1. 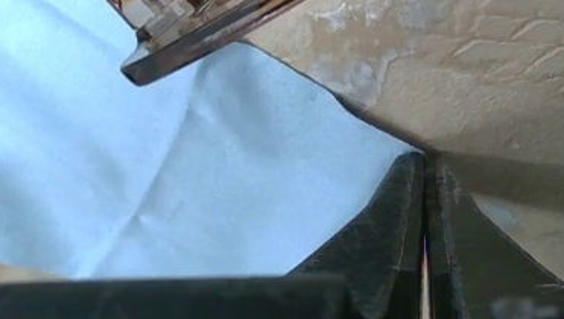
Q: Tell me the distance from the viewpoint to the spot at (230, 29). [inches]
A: 3.8 in
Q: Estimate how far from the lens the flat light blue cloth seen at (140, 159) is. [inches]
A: 7.6 in
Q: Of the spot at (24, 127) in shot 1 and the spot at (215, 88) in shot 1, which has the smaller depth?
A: The spot at (215, 88) in shot 1
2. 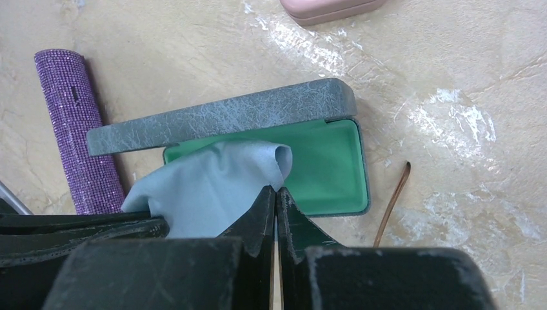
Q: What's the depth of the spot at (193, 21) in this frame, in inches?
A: 8.8 in
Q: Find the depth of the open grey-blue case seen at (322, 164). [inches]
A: 7.8 in
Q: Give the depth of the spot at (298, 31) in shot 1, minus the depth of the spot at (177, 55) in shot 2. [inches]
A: -3.7 in
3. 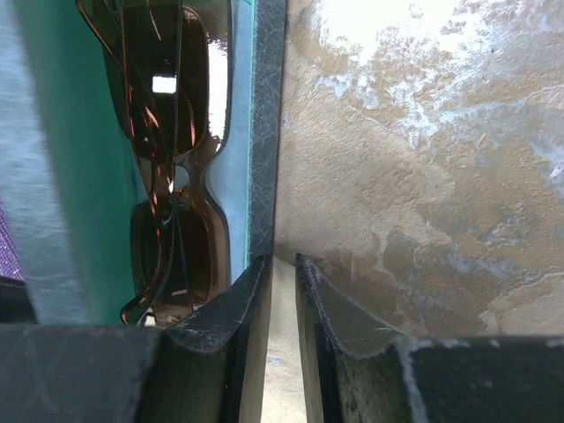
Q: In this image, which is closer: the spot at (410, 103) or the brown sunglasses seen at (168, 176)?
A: The spot at (410, 103)
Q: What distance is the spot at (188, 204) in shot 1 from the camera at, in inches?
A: 7.7 in
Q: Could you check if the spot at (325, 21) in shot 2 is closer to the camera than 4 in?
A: No
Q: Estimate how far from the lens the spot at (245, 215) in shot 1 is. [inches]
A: 7.4 in
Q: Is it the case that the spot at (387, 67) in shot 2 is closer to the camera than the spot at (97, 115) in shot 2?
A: Yes
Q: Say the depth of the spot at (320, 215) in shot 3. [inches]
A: 5.4 in
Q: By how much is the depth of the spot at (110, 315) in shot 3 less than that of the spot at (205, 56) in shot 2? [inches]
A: 3.1 in
